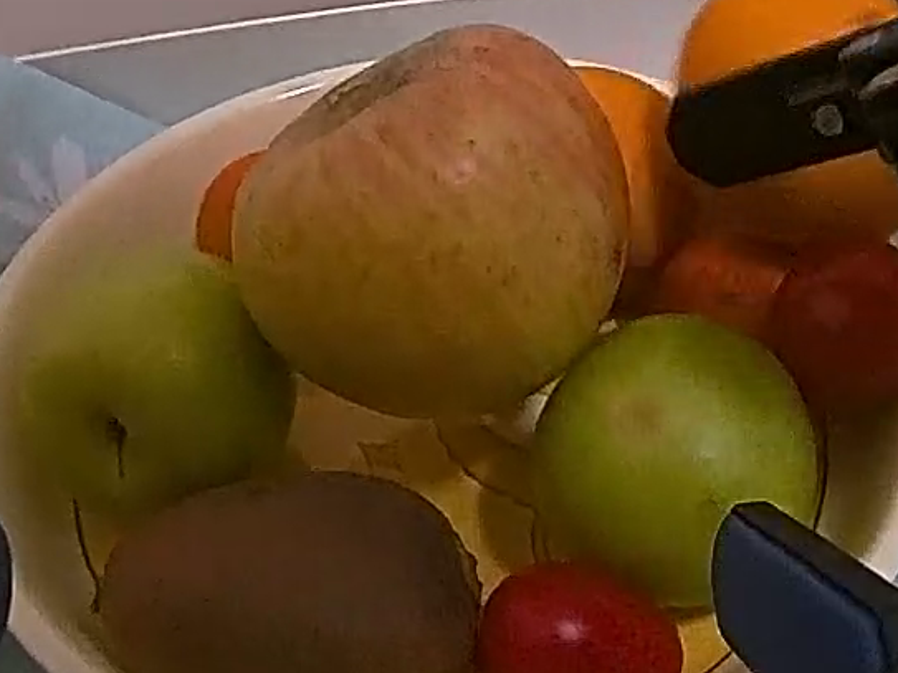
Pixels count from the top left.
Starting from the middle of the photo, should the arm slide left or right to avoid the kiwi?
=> Right
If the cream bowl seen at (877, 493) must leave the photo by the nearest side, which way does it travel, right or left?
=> Right
